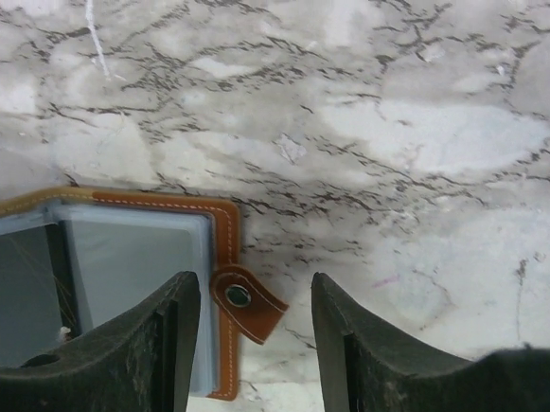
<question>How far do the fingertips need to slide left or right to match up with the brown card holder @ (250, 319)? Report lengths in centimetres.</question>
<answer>Left by 0.2 centimeters.</answer>
